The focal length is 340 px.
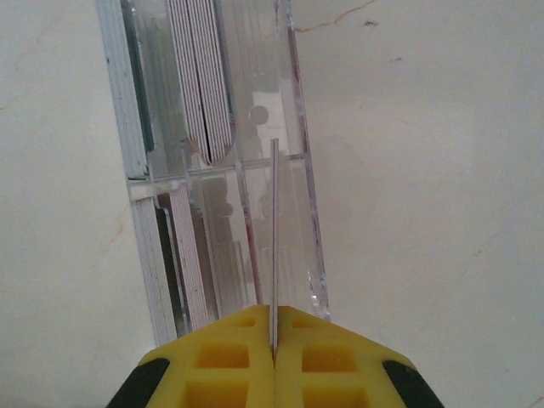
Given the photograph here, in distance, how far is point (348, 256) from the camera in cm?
19.9

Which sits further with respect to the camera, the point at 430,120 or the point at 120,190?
the point at 120,190

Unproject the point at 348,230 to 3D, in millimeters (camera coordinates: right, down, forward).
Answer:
(46, 16, 198)

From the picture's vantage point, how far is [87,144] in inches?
8.28

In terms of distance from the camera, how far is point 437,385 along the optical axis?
20.2 cm

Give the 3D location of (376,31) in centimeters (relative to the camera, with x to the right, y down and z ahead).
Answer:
(5.9, -9.6, 18.4)

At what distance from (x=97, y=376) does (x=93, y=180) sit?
0.134 m

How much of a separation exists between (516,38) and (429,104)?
0.178ft

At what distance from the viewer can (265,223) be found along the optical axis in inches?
7.77

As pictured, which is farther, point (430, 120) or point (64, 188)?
point (64, 188)

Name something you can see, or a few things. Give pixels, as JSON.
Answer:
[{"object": "thin plastic card", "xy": [274, 229]}]

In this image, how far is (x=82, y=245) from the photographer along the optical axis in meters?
0.218

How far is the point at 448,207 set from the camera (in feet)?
0.623

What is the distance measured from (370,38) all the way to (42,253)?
0.809 ft

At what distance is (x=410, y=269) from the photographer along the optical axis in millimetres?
196

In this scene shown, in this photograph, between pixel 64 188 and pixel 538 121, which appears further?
pixel 64 188

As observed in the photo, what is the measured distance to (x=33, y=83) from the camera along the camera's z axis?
0.210 m

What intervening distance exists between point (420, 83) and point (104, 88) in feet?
0.613
